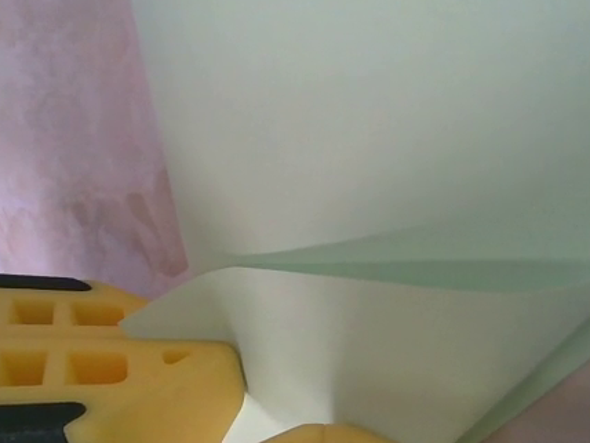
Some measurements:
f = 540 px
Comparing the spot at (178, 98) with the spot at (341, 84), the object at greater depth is the spot at (178, 98).
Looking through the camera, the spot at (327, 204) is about 9.0cm away.
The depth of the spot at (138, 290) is 14.5cm.
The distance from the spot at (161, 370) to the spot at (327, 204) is 4.1cm.
